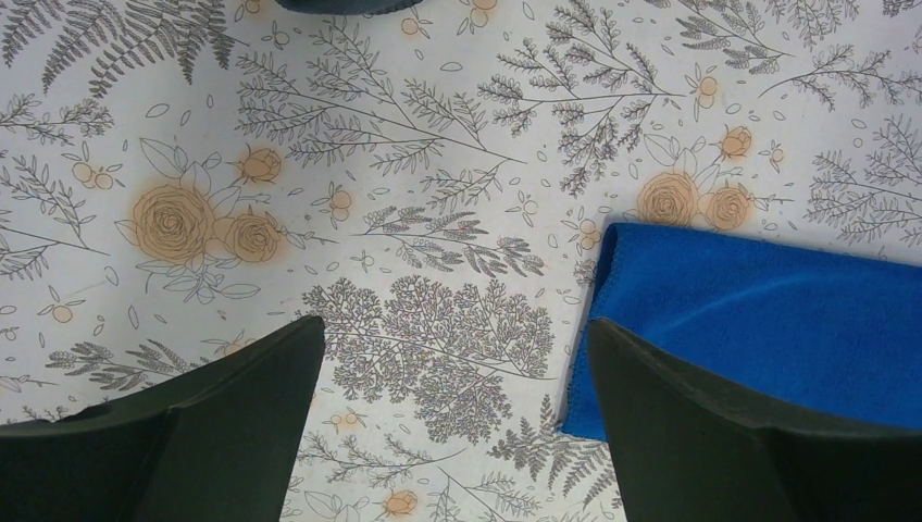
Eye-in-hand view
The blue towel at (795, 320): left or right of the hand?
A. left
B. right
B.
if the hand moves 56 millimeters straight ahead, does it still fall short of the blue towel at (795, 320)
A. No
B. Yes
B.
